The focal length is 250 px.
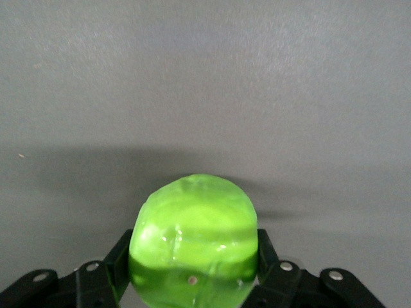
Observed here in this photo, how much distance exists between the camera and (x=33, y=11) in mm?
156

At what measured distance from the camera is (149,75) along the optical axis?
0.537 ft

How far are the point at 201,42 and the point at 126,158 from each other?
0.093 m

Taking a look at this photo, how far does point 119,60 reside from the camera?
16.2 cm

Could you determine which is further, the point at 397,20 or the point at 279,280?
the point at 397,20

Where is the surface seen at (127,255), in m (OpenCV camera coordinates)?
(-0.044, 0.056, 0.136)

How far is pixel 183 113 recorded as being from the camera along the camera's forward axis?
0.169 metres

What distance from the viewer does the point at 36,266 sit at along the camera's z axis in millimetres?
189

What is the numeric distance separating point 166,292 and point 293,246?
0.110 m

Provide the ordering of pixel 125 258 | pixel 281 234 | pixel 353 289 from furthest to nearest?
pixel 281 234 > pixel 125 258 > pixel 353 289

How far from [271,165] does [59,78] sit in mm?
155

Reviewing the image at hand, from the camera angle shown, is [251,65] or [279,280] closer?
[279,280]

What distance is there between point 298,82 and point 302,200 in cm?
8.4

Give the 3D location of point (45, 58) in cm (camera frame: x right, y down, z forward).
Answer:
(-10.6, -6.3, 16.1)

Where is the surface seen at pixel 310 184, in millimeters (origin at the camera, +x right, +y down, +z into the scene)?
(75, 21, 179)

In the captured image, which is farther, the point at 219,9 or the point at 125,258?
the point at 219,9

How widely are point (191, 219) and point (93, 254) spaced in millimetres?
111

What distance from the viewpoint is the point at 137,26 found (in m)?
0.158

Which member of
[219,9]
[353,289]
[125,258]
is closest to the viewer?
[353,289]

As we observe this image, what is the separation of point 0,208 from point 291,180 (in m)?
0.212

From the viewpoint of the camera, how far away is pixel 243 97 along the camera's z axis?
0.167 meters

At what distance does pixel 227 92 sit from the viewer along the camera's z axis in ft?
0.545

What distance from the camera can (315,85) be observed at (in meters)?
0.166
